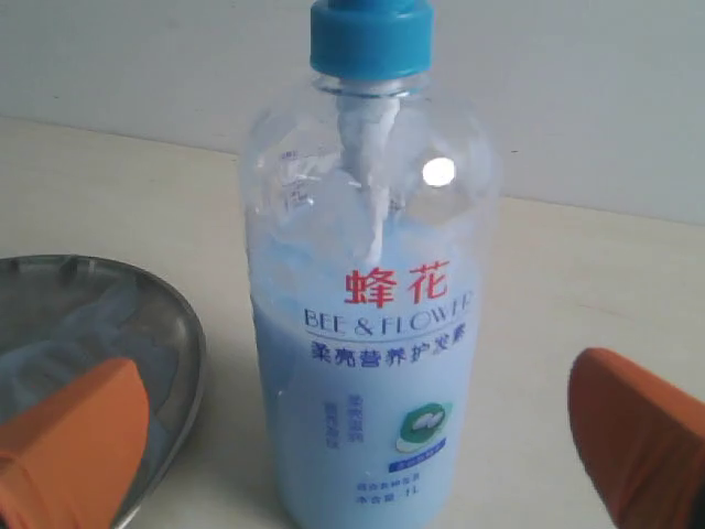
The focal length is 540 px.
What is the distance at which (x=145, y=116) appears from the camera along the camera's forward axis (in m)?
0.553

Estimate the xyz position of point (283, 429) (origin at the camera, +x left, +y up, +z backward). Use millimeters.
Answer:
(25, -70, -204)

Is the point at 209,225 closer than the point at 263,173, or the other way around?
the point at 263,173

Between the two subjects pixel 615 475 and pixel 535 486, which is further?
pixel 535 486

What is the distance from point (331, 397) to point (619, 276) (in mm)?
274

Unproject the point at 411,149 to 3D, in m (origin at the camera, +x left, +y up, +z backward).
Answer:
(-0.017, 0.026, -0.150)

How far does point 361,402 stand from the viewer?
17.7 cm

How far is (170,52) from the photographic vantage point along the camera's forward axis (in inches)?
19.86

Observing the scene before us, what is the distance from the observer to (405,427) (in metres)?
0.187

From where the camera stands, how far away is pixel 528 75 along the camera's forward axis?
403mm

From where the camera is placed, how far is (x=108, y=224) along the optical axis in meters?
0.429

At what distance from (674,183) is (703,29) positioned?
110 millimetres

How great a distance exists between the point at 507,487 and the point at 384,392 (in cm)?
10.7

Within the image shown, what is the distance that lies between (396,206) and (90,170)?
443 millimetres

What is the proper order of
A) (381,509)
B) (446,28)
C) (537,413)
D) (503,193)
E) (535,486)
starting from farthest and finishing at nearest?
(503,193)
(446,28)
(537,413)
(535,486)
(381,509)

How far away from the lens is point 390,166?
14.9 centimetres

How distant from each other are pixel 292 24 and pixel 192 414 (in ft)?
1.060

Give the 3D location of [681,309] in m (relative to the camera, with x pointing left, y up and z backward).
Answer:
(-0.208, -0.042, -0.345)

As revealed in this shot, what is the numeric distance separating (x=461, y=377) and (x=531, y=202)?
0.295m

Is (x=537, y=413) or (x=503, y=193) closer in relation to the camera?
(x=537, y=413)

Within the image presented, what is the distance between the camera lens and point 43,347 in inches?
12.47

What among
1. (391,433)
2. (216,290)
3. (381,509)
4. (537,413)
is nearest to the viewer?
(391,433)

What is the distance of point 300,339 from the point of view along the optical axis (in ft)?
0.558
